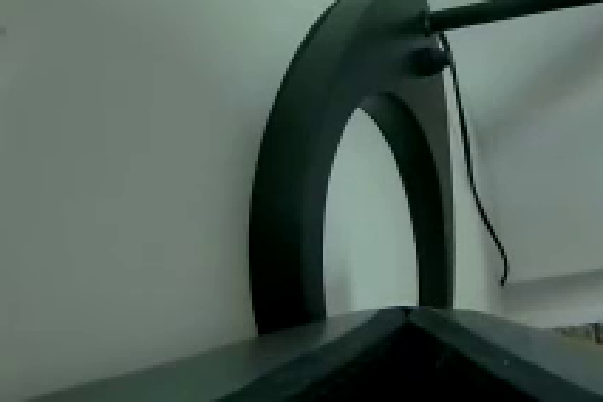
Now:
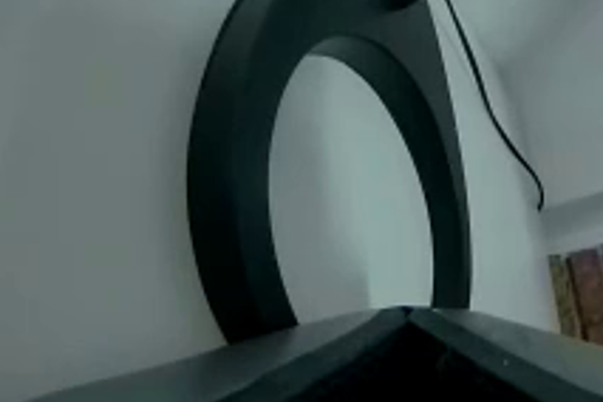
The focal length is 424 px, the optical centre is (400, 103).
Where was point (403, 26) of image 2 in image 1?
[426, 93]
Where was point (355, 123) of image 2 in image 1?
[361, 178]
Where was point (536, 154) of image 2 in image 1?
[504, 232]
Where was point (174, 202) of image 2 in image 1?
[238, 217]
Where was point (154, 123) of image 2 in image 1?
[233, 144]
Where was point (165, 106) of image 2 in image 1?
[242, 131]
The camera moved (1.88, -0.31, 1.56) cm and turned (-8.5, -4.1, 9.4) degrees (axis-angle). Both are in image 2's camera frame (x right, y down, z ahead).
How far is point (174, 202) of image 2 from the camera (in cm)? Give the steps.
In image 1: (238, 217)
Lens distortion: too large to triangulate
Depth: about 7.5 cm
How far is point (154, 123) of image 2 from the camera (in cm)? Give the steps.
In image 1: (233, 144)
Lens distortion: too large to triangulate
Depth: about 7.6 cm
